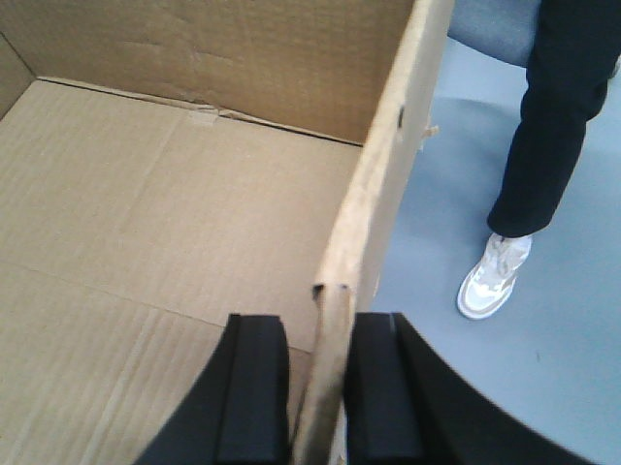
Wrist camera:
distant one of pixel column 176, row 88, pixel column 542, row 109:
pixel column 542, row 109
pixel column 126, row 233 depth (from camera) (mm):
324
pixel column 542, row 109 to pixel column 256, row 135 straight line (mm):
607
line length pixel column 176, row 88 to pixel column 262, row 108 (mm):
66
